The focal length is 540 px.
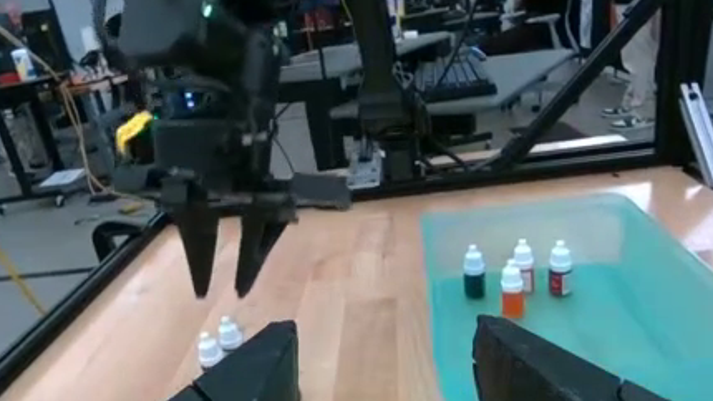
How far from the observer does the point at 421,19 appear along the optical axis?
147.2 cm

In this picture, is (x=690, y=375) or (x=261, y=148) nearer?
(x=690, y=375)

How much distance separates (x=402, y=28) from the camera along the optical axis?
1439 mm

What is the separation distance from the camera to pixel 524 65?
4.120 ft

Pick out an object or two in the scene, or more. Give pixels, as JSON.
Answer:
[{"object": "tray", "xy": [576, 340]}]

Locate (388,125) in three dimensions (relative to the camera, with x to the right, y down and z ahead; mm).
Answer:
(42, -101, 740)

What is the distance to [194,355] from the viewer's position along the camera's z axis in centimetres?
46.4

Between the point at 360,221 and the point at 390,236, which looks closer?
the point at 390,236

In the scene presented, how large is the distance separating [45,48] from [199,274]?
184.34 inches

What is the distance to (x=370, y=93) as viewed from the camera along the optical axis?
2.375ft

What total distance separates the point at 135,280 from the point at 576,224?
1.621 feet

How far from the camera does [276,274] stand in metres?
0.598

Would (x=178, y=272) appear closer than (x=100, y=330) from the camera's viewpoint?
No

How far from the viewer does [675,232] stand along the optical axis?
553 millimetres

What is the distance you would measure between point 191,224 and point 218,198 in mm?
33

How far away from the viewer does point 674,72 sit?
704mm

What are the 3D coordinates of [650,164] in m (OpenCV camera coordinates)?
(0.393, -0.047, 0.739)

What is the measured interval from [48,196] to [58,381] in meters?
4.074
